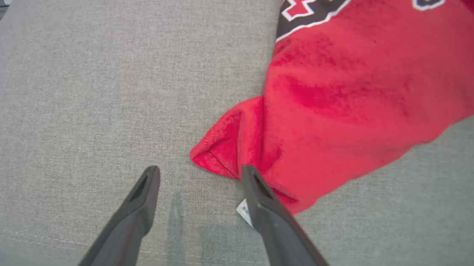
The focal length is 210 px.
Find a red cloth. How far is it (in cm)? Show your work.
Position in the image: (372, 77)
Endpoints: (298, 28), (383, 165)
Apparent size = √((383 − 298)² + (165 − 28)²) = 161 px
Real size ≈ 11.5 cm
Distance = focal length × real size / apparent size = 210 × 11.5 / 161 = 15.0 cm
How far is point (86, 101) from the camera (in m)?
0.170
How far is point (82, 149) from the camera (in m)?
0.161
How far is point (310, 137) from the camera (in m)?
0.131
